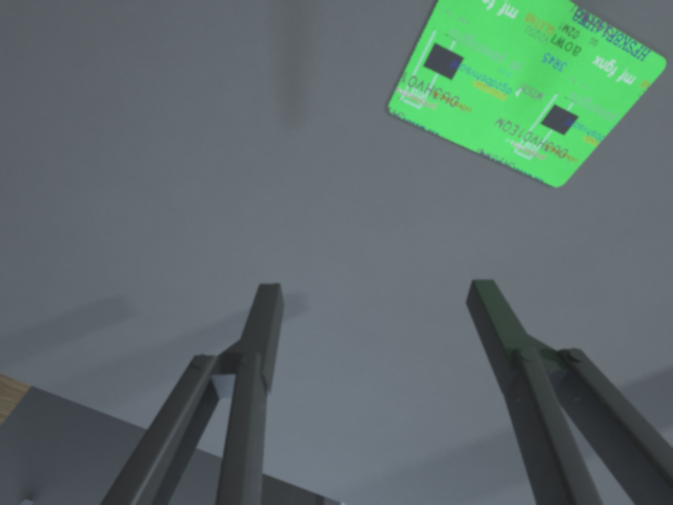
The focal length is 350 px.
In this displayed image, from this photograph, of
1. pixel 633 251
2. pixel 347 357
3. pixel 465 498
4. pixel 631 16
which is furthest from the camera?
pixel 465 498

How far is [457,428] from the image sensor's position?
28.5cm

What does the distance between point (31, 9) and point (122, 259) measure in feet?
0.351

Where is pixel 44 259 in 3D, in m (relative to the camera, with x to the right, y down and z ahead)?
(-0.152, 0.004, 0.183)

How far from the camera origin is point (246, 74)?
0.427ft

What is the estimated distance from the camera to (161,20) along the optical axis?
0.120m

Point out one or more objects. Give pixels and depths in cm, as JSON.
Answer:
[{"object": "card", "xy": [523, 81], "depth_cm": 13.0}]

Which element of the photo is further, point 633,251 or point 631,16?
point 633,251

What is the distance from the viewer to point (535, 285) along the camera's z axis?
0.192 metres

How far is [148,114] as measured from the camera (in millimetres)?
139

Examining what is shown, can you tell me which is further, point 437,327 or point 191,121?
point 437,327

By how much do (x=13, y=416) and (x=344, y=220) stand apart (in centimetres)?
204.2

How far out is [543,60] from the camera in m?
0.126

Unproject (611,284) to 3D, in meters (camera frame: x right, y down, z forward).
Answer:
(0.149, 0.017, 0.191)

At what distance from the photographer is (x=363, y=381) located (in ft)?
0.808

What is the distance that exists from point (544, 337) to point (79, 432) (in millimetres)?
2019

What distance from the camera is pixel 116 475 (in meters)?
1.849

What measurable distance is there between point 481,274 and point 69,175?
0.202 metres
